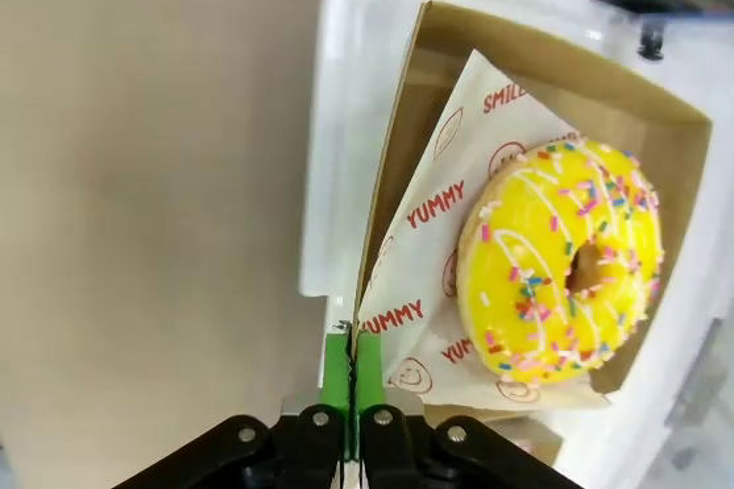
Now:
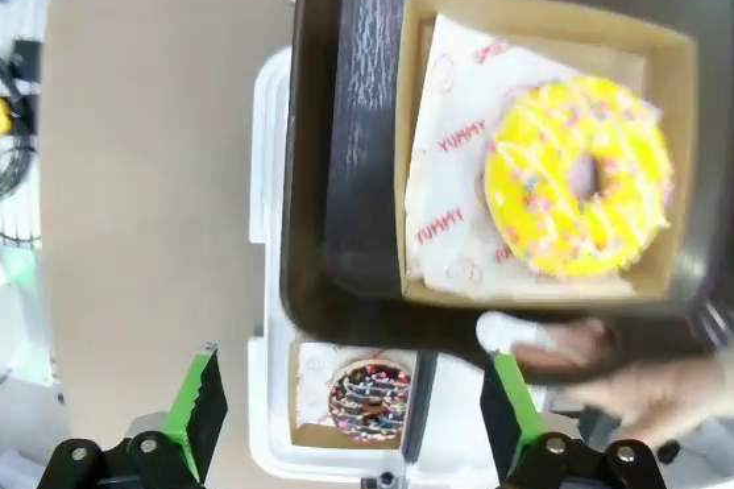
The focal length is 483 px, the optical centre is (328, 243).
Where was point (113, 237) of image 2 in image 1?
[56, 271]
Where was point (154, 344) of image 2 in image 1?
[131, 425]
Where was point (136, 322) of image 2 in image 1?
[100, 394]
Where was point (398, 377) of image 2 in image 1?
hidden
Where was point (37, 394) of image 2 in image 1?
out of view
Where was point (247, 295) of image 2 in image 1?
[277, 368]
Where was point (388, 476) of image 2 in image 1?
out of view
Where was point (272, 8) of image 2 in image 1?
out of view
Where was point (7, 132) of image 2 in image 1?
out of view
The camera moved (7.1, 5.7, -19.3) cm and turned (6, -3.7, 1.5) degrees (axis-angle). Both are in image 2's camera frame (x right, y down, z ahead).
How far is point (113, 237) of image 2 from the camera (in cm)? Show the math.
Match in image 1: (56, 271)
Lens distortion: too large to triangulate
Estimated depth ~ 47.0 cm
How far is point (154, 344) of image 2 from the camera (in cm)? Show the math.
Match in image 1: (131, 425)
Lens distortion: too large to triangulate
Estimated depth ~ 49.8 cm
